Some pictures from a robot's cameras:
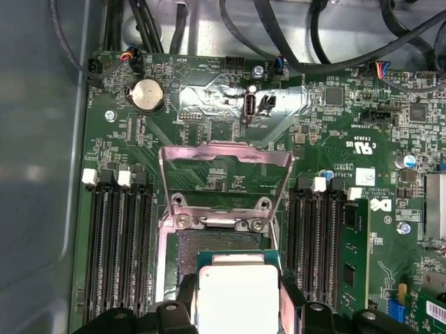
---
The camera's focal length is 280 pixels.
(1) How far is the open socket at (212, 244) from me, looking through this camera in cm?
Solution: 17.3 cm
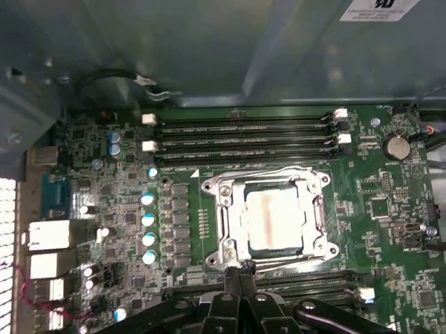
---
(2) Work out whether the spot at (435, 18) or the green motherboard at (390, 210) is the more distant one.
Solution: the green motherboard at (390, 210)
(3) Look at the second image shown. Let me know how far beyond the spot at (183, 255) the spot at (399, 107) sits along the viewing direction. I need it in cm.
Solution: 3.8 cm
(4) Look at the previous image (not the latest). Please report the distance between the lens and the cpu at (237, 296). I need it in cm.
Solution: 14.7 cm
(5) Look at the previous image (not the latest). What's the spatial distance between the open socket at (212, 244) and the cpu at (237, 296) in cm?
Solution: 3.6 cm
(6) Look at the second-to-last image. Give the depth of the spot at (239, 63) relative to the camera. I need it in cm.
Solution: 18.1 cm
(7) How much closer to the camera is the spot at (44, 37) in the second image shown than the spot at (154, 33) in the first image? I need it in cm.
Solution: 6.6 cm
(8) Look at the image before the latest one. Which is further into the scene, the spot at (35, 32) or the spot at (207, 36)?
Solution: the spot at (207, 36)
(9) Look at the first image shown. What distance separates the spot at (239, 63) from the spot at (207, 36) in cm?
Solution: 4.0 cm
